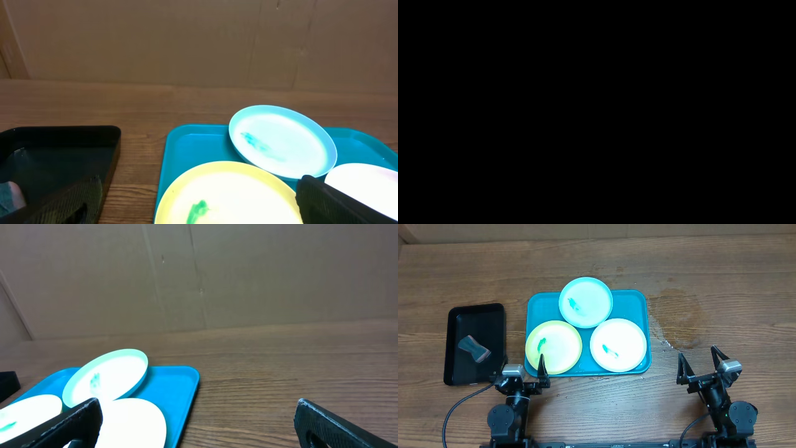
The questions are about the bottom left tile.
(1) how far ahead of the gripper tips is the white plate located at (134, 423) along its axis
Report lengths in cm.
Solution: 17.0 centimeters.
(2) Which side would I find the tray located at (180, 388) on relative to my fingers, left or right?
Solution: Left.
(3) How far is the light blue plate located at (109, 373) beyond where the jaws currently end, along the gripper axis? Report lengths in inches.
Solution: 12.9 inches.
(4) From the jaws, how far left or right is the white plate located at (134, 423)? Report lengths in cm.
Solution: Left 10.5 centimeters.
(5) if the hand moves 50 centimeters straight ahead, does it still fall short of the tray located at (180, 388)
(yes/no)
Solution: No.
